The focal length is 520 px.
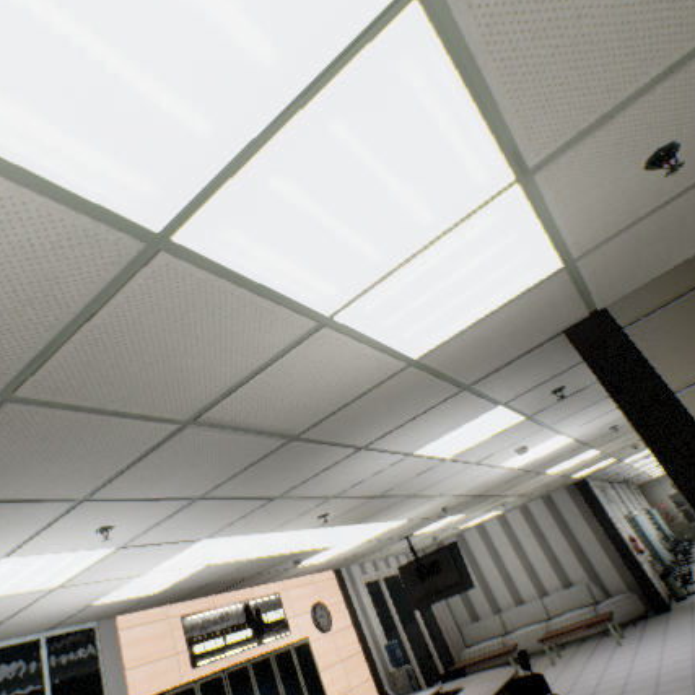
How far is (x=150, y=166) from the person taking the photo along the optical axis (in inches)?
53.9

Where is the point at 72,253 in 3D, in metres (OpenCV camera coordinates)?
(-0.84, -0.29, 1.49)

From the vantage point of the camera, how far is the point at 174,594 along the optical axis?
23.6 feet

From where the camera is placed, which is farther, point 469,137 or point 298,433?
point 298,433

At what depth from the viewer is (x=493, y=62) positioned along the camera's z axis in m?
1.59

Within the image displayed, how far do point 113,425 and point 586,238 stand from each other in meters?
2.55

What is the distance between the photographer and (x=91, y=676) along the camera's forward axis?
20.7 ft

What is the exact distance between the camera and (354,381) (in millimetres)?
3184

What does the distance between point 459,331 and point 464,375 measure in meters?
0.75

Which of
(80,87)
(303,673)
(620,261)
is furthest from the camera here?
(303,673)

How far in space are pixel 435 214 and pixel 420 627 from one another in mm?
14288

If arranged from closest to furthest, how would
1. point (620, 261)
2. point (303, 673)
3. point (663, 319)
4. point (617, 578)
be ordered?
1. point (620, 261)
2. point (663, 319)
3. point (303, 673)
4. point (617, 578)

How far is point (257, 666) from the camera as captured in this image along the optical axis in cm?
789

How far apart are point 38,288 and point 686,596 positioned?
55.5ft

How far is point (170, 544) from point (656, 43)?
4901mm

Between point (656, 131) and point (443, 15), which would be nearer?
point (443, 15)

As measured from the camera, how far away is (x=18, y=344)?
5.64 feet

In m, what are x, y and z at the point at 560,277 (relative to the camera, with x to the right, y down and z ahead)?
(1.16, -0.39, 3.08)

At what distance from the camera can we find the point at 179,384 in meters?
2.40

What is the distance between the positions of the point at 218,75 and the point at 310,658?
383 inches

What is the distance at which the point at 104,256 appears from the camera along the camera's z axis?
1.56 meters

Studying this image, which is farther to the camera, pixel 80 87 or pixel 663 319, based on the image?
pixel 663 319

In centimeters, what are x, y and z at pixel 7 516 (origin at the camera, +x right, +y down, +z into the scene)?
(-203, 101, 287)
